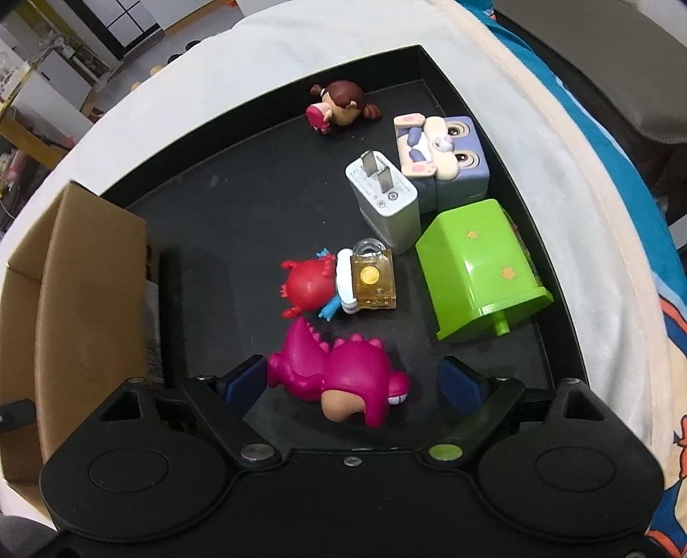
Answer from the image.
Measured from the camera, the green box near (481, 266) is 11.6 centimetres away.
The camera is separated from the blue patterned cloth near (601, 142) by 15.6 centimetres.
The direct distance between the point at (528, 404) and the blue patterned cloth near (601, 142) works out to 19.5 centimetres.
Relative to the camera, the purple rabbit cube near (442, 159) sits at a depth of 14.3 centimetres.
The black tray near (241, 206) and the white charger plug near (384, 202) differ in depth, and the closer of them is the white charger plug.
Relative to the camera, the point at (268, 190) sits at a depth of 21.2 centimetres.
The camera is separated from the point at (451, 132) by 14.9 centimetres.
